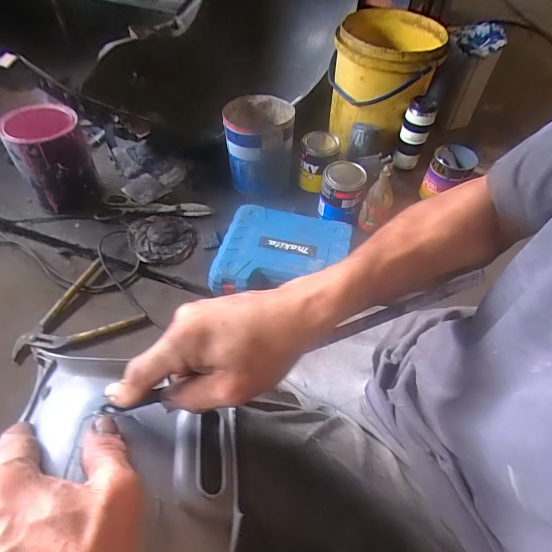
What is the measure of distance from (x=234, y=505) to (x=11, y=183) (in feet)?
3.974

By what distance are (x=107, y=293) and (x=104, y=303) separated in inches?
1.01

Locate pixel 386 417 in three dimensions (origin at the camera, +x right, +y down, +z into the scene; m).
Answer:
(0.107, 0.137, 0.359)

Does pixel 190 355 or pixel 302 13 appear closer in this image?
pixel 190 355

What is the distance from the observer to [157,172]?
3.293 ft

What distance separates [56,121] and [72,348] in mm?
530

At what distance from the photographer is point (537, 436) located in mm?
202

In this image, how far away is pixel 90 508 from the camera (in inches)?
6.97

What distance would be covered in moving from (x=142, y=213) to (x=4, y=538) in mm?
810

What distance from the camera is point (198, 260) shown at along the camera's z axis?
0.837 m

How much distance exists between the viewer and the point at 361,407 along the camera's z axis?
389 millimetres

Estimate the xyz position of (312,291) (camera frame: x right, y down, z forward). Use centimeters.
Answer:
(2.4, 1.0, 24.4)

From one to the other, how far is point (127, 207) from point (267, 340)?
80.7 cm

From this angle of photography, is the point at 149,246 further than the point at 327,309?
Yes

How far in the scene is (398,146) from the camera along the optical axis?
100.1 centimetres

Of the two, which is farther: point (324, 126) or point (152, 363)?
point (324, 126)

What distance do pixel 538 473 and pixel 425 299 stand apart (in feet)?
0.422

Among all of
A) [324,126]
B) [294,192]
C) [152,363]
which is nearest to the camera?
[152,363]

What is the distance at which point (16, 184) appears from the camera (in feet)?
3.603

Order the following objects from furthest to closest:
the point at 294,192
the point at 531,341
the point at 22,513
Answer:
the point at 294,192
the point at 531,341
the point at 22,513

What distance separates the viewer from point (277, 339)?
0.223 metres

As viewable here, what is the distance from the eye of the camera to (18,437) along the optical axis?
0.225 meters

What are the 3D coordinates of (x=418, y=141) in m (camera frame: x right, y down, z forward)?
(0.367, -0.347, 0.955)
